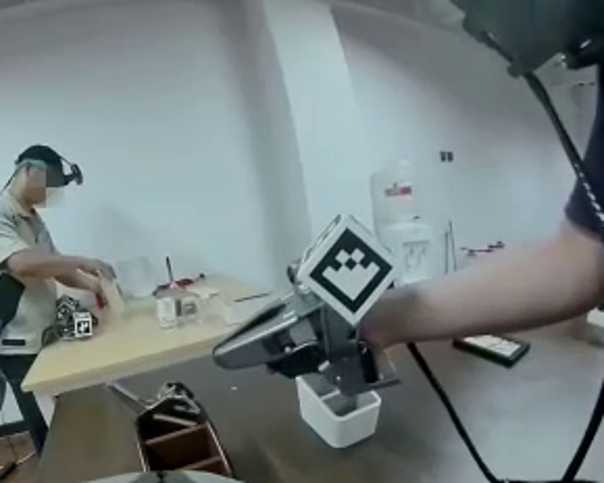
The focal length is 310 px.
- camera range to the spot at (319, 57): 6.8 feet.
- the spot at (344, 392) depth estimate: 1.0 feet.
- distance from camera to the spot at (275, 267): 7.1 feet.
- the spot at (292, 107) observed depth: 6.4 feet.
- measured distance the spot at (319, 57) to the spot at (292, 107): 1.4 feet.
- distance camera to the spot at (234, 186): 6.5 feet.
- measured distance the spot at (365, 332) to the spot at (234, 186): 5.9 feet.
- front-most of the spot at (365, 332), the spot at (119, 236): The spot at (365, 332).
